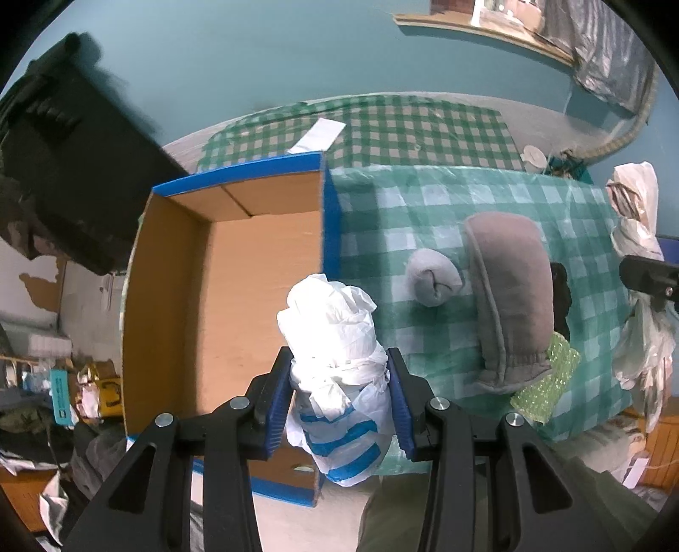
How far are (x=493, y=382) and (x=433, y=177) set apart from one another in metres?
0.263

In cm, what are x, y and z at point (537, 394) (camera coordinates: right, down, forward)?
(23.7, 12.9, 22.1)

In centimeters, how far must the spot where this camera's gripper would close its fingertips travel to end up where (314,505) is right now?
13.9

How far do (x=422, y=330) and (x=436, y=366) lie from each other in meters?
0.043

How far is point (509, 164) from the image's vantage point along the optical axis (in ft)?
2.086

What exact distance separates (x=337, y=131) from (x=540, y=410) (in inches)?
34.45

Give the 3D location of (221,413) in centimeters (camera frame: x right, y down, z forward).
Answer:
(-3.7, 4.0, 6.9)

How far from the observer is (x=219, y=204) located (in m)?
0.299

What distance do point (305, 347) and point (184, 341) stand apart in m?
0.304

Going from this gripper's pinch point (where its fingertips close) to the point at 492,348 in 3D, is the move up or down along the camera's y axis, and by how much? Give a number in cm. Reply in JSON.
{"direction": "down", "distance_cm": 2.8}

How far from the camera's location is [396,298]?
287mm

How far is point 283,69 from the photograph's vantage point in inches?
23.77

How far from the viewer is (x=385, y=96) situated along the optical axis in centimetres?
71.9

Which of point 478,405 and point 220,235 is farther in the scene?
point 220,235

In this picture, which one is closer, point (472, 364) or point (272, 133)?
point (472, 364)

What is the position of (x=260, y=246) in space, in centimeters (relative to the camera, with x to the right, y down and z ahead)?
(-10.1, -5.2, 32.5)

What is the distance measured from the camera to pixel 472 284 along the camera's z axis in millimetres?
274

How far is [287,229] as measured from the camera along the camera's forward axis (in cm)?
32.4

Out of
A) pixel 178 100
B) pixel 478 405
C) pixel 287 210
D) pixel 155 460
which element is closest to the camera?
pixel 155 460

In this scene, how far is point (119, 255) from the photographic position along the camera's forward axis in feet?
2.658

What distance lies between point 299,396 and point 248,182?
9.42 inches

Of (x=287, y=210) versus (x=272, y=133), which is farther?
(x=272, y=133)

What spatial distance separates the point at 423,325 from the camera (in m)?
0.276

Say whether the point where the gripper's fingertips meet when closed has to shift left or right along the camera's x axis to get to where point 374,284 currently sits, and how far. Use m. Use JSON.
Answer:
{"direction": "right", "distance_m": 0.041}

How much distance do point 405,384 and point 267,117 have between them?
962 millimetres

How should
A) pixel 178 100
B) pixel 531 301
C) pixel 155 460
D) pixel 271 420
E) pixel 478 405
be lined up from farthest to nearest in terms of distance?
pixel 178 100
pixel 478 405
pixel 531 301
pixel 271 420
pixel 155 460

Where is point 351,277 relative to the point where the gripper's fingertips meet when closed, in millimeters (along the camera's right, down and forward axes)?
(15, -45, 170)
